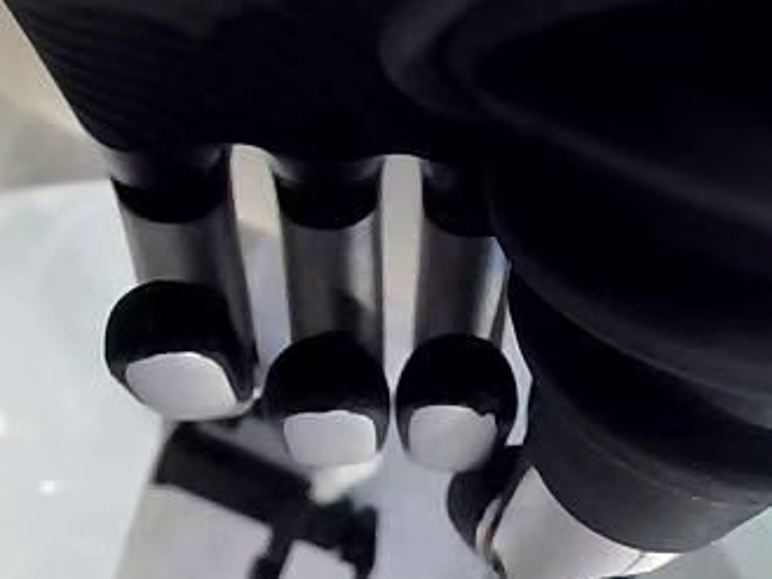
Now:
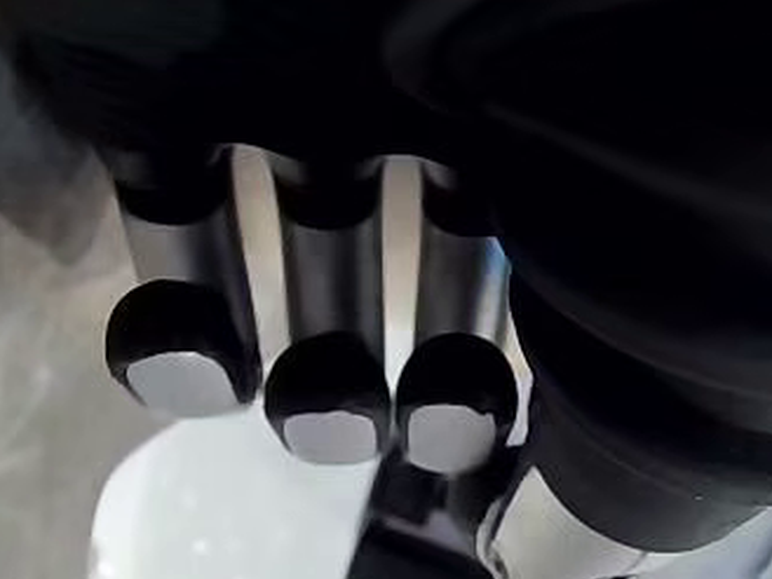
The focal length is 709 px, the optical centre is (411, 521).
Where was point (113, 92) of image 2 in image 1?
on the gripper
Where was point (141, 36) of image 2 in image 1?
on the gripper
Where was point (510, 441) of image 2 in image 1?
on the gripper
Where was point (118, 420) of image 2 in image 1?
out of view
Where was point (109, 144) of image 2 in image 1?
on the gripper
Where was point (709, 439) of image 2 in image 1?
on the gripper
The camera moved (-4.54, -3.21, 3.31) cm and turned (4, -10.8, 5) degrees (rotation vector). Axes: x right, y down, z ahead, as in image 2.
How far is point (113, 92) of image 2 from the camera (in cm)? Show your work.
In image 1: it moves with the camera, so can't triangulate
Depth ≈ 8.4 cm
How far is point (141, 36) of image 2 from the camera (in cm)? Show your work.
In image 1: it moves with the camera, so can't triangulate
Depth ≈ 7.5 cm
